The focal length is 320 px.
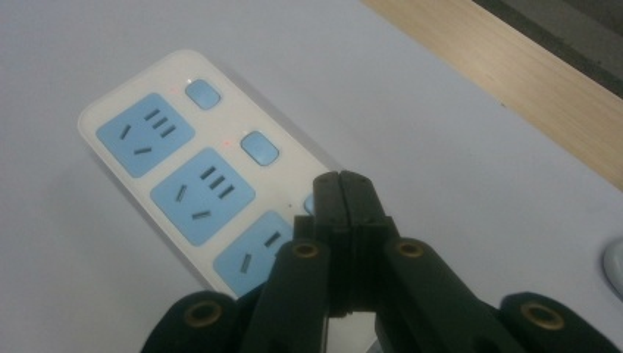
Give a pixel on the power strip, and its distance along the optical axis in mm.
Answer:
(182, 172), 143 mm

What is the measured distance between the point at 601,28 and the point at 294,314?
5.315 feet

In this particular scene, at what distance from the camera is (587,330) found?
52 millimetres

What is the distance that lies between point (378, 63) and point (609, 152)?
171 millimetres

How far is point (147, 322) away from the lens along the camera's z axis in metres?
0.146

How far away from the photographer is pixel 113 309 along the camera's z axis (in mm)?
147

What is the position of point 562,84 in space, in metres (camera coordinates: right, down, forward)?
(0.189, -0.069, 0.238)

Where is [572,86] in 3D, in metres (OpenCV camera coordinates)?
(0.197, -0.068, 0.239)

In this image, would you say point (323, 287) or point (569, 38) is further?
point (569, 38)

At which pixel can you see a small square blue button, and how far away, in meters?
[260,149], 0.150 meters

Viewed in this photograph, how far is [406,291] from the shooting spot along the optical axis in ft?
0.198

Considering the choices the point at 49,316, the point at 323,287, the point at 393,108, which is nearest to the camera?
the point at 323,287

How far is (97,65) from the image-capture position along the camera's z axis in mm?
196

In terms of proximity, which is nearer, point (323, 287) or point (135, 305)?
point (323, 287)

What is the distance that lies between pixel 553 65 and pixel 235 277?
27.7cm

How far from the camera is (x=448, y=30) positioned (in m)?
0.249

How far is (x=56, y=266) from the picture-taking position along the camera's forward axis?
0.152m

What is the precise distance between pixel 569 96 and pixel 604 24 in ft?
4.441

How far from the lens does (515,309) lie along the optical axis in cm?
5.6
